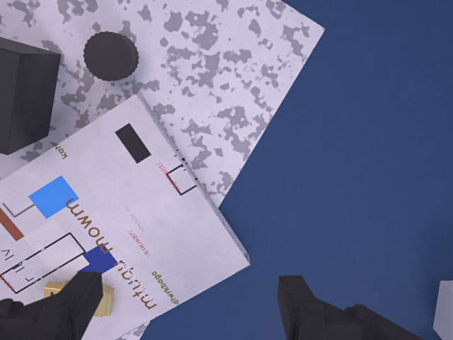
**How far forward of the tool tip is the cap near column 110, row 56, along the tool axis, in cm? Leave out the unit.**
10.5

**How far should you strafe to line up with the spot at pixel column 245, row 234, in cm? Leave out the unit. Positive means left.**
-2.9

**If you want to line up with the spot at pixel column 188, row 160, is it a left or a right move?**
left

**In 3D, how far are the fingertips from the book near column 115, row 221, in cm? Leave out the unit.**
12.9

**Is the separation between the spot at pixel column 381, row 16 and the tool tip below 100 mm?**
no

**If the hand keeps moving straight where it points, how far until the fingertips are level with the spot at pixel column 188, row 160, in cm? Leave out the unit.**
12.9

